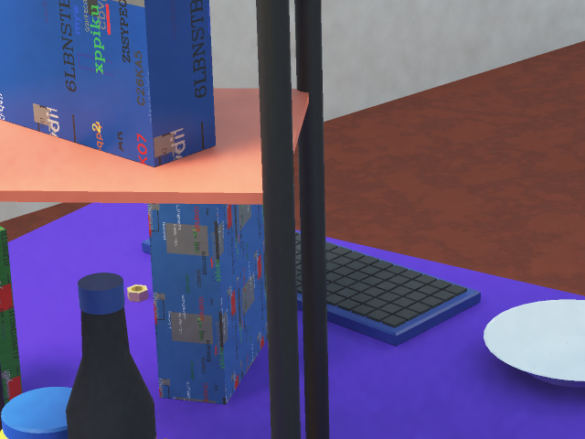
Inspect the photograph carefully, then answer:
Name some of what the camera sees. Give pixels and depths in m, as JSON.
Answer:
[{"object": "nut", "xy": [137, 293], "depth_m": 1.576}]

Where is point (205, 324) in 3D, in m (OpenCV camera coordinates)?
(-0.075, 0.090, 1.347)

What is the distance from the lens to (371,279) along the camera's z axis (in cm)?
157.5

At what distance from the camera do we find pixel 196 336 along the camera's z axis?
4.442 ft

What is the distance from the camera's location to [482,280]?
5.276 feet

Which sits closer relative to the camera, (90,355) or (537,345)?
(90,355)

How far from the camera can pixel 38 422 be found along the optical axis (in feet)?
3.650

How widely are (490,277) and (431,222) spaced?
99.52 inches

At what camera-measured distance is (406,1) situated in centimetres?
507.6

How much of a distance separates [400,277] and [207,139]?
59.6 centimetres

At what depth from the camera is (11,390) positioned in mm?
1341

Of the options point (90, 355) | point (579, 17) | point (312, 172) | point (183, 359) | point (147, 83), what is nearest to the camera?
point (147, 83)

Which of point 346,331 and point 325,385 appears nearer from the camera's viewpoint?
point 325,385

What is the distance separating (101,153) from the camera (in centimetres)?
101.6

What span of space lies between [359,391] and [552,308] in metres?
0.226

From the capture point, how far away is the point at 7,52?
105.8 cm

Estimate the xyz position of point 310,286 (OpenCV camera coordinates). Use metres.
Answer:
(0.013, 0.051, 1.186)

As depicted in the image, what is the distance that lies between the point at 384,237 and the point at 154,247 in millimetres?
2740
